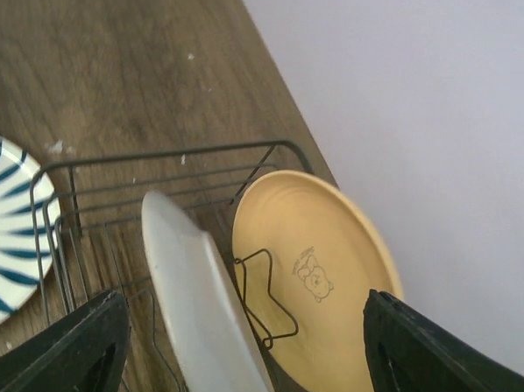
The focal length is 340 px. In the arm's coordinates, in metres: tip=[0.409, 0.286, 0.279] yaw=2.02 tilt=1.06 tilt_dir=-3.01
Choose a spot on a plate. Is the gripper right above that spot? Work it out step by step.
Plate: at (329, 254)
Going straight down, the gripper lands at: (171, 339)
Error right in the picture ≈ 0.147 m
Error up in the picture ≈ 0.081 m
Picture right, in the arm's axes = (cos(yaw), sin(yaw)) = (cos(2.02), sin(2.02)) = (-0.434, 0.901)
Picture up, in the arm's axes = (-sin(yaw), cos(yaw)) = (-0.901, -0.434)
Move = error right × picture right + error up × picture up = 0.147 × (-0.434, 0.901) + 0.081 × (-0.901, -0.434) = (-0.137, 0.097) m
Target = tip + move = (0.409, 0.286) + (-0.137, 0.097) = (0.272, 0.383) m
Length of the move = √((-0.137)² + 0.097²) = 0.168 m
Lined up (within 0.02 m)? 0.168 ≥ 0.02, so no
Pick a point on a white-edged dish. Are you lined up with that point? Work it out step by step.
White-edged dish: at (1, 270)
Going straight down, the gripper lands at: (171, 339)
Error right in the picture ≈ -0.095 m
Error up in the picture ≈ 0.066 m
Picture right, in the arm's axes = (cos(yaw), sin(yaw)) = (cos(2.02), sin(2.02)) = (-0.434, 0.901)
Picture up, in the arm's axes = (-sin(yaw), cos(yaw)) = (-0.901, -0.434)
Move = error right × picture right + error up × picture up = -0.095 × (-0.434, 0.901) + 0.066 × (-0.901, -0.434) = (-0.018, -0.114) m
Target = tip + move = (0.409, 0.286) + (-0.018, -0.114) = (0.391, 0.172) m
Length of the move = √((-0.018)² + (-0.114)²) = 0.115 m
Lined up (within 0.02 m)? 0.115 ≥ 0.02, so no
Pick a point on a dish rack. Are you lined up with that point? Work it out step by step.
Dish rack: at (95, 238)
Going straight down, the gripper lands at: (171, 339)
Error right in the picture ≈ -0.028 m
Error up in the picture ≈ 0.111 m
Picture right, in the arm's axes = (cos(yaw), sin(yaw)) = (cos(2.02), sin(2.02)) = (-0.434, 0.901)
Picture up, in the arm's axes = (-sin(yaw), cos(yaw)) = (-0.901, -0.434)
Move = error right × picture right + error up × picture up = -0.028 × (-0.434, 0.901) + 0.111 × (-0.901, -0.434) = (-0.088, -0.073) m
Target = tip + move = (0.409, 0.286) + (-0.088, -0.073) = (0.321, 0.213) m
Length of the move = √((-0.088)² + (-0.073)²) = 0.114 m
Lined up (within 0.02 m)? 0.114 ≥ 0.02, so no
